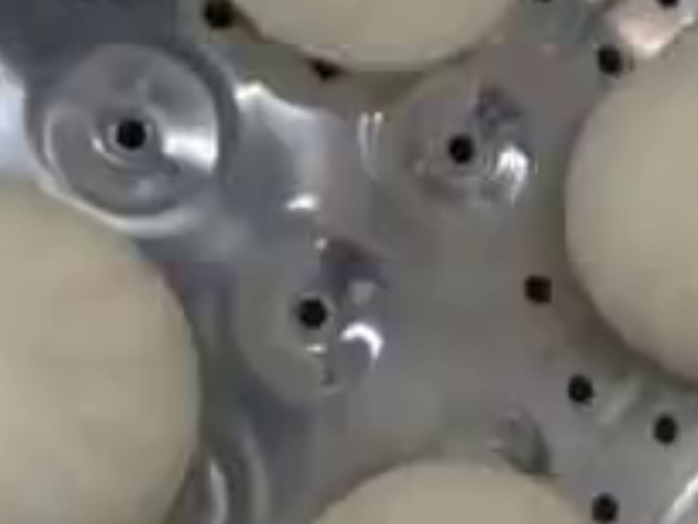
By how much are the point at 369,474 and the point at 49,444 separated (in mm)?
78

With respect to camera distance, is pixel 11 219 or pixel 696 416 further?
pixel 696 416

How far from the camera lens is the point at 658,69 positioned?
0.802 feet

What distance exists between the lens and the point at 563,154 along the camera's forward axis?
10.21 inches

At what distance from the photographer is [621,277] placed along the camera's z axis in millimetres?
240

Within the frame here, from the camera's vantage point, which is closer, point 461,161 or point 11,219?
point 11,219

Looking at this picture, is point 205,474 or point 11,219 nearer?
point 11,219

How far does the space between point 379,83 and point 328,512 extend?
0.096m

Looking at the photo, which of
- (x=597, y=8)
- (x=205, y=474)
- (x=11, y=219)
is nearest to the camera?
(x=11, y=219)

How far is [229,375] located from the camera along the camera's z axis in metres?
0.230

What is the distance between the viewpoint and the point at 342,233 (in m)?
0.243

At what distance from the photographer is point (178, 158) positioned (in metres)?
0.235

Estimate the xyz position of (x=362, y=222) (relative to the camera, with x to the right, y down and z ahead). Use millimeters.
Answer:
(3, -8, 244)

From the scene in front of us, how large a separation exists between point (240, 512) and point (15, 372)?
6.5 cm

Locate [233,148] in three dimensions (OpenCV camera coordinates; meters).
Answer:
(-0.024, -0.023, 0.239)

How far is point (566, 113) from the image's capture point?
262mm

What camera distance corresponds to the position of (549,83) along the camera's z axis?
26.2 cm

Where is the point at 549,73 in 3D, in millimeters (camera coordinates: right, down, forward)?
(47, -43, 263)

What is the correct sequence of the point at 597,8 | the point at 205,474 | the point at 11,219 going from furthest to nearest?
the point at 597,8 → the point at 205,474 → the point at 11,219

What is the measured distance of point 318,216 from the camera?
24.2 centimetres

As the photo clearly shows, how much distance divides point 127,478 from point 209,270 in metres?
0.060

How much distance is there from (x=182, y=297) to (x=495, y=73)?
0.291 feet

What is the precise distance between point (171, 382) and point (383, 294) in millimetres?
64
